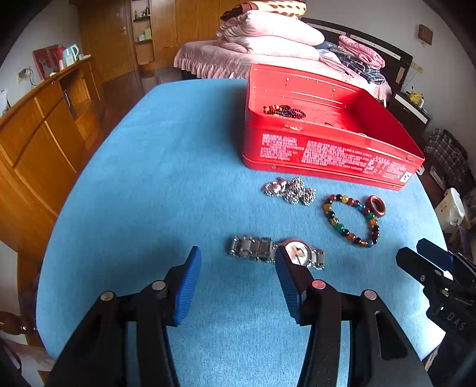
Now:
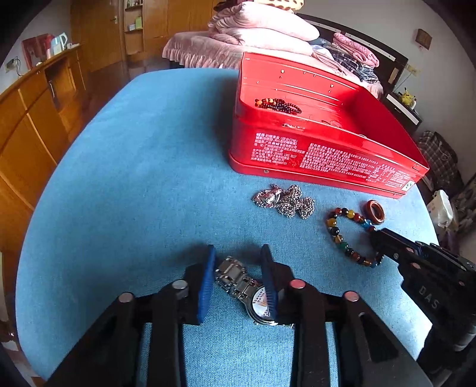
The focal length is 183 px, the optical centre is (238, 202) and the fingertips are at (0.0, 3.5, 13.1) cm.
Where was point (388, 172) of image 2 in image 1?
[383, 164]
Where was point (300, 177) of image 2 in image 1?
[302, 171]
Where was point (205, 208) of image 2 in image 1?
[222, 197]
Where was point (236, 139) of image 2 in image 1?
[247, 140]
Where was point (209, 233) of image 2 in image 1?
[226, 217]
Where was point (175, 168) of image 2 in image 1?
[195, 166]
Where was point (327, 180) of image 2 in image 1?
[327, 173]
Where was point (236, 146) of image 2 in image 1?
[247, 146]
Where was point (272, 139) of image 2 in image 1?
[276, 138]
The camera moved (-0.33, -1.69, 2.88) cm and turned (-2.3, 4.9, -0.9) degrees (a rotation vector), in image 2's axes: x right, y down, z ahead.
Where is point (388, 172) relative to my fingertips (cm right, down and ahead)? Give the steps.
In image 1: (383, 164)
Lens distortion: noticeable, but triangulation still works here
Without the rotation = (383, 164) rotated by (2.3, -4.9, 0.9) degrees = (361, 161)
Shift in x = 361 − 388 = -27 px
Pixels from centre = 361 − 238 = 123 px
Depth = (focal length × move right − pixels from centre × move ahead) / shift = (183 × (-0.33) − 123 × 2.88) / (-27) = (-60.39 − 354.24) / (-27) = -414.63 / (-27) = 15.4 cm
Right of the camera ≈ 17.3 cm
Down from the camera ≈ -3.4 cm
Offset = (right, down, depth) − fingertips = (17.3, -3.4, 15.4) − (0.0, 3.5, 13.1) = (17.3, -6.9, 2.3) cm
Between the fingers? no
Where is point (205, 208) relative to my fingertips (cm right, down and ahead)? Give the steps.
In image 1: (222, 197)
Lens distortion: small
Without the rotation = (222, 197) rotated by (2.3, -4.9, 0.9) degrees = (206, 189)
Shift in y = 189 − 208 = -19 px
Pixels from centre = 189 − 202 = -13 px
Depth = (focal length × move down − pixels from centre × move ahead) / shift = (183 × (-1.69) − (-13) × 2.88) / (-19) = (-309.27 − (-37.44)) / (-19) = -271.83 / (-19) = 14.3 cm
Right of the camera = (x − centre x) × depth / focal length = (205 − 238) × 14.3 / 183 = -2.6 cm
Down from the camera = (y − centre y) × depth / focal length = (208 − 202) × 14.3 / 183 = 0.5 cm
Offset = (right, down, depth) − fingertips = (-2.6, 0.5, 14.3) − (0.0, 3.5, 13.1) = (-2.6, -3.0, 1.2) cm
Between the fingers? no
